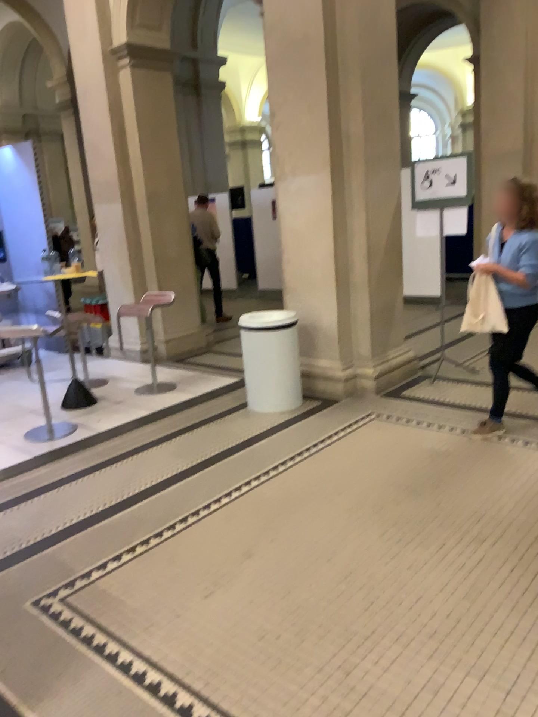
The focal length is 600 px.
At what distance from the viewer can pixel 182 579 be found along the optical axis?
2561mm

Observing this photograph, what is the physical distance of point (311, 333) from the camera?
496 cm

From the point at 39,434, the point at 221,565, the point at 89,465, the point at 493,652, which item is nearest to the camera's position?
the point at 493,652

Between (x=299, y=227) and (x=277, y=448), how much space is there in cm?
183

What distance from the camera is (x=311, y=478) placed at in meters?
3.42

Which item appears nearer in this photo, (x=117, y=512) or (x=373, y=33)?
(x=117, y=512)

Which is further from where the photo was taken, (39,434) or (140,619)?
(39,434)

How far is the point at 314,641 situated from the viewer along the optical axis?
213cm

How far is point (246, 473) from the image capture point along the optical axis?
11.7ft

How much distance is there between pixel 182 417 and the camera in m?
4.68

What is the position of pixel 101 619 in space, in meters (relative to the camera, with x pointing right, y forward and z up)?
(-0.66, 2.34, -1.03)

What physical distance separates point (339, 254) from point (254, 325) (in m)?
0.86

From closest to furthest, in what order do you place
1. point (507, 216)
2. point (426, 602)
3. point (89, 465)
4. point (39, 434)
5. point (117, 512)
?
point (426, 602) → point (117, 512) → point (507, 216) → point (89, 465) → point (39, 434)

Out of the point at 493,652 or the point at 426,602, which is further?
the point at 426,602

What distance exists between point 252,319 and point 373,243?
44.7 inches

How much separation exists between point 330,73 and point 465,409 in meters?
2.64

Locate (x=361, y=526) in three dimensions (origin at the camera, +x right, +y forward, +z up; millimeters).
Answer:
(437, 2865, -815)

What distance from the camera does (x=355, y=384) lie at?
4.89m

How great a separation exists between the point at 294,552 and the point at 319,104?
10.7 ft

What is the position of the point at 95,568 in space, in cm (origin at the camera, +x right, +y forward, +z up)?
(-79, 270, -96)

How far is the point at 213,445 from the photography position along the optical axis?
13.3ft

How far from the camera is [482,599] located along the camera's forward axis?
7.48 ft

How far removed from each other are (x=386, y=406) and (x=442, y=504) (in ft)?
5.14
